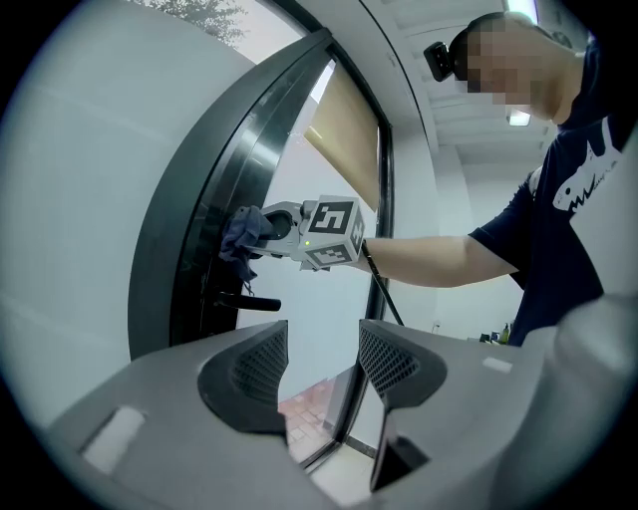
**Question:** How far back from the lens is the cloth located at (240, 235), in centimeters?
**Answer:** 20.3 cm

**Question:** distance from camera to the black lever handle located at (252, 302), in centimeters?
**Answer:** 23.7 cm

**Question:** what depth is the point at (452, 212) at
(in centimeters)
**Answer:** 106.2 cm

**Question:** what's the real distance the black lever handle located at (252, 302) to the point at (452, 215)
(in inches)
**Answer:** 61.9 in

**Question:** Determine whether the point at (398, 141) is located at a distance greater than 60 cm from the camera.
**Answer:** Yes

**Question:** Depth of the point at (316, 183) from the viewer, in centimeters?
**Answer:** 44.1 cm

